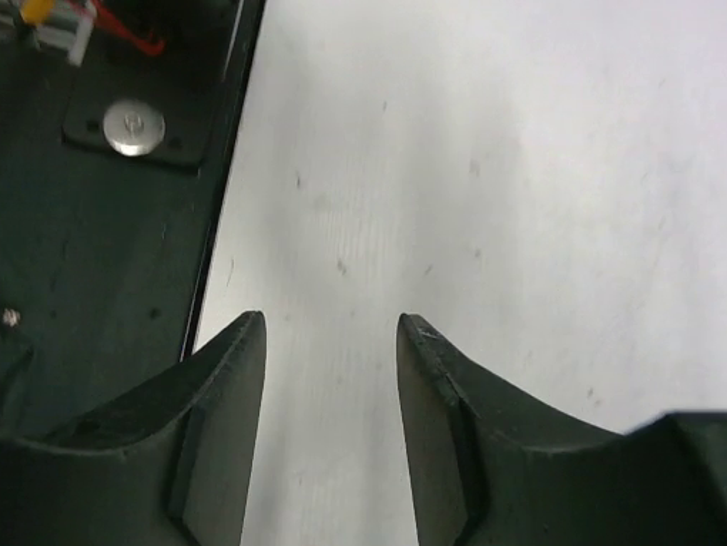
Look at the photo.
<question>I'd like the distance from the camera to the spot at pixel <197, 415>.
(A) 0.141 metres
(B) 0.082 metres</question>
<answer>(B) 0.082 metres</answer>
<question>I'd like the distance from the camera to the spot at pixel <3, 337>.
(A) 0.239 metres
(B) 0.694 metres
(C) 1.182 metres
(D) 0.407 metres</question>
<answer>(A) 0.239 metres</answer>
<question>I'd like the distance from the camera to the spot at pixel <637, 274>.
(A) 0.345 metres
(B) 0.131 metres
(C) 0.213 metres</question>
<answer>(A) 0.345 metres</answer>
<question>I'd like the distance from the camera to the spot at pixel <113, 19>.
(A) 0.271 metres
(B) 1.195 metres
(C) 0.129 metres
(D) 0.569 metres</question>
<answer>(A) 0.271 metres</answer>
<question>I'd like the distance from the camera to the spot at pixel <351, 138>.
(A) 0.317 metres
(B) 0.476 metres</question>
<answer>(A) 0.317 metres</answer>
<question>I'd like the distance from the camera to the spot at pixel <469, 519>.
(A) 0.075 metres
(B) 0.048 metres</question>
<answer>(A) 0.075 metres</answer>
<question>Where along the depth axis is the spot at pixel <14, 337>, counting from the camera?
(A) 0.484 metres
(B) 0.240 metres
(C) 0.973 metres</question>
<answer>(B) 0.240 metres</answer>
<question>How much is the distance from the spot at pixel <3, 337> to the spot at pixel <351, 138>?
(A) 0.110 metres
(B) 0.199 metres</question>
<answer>(B) 0.199 metres</answer>
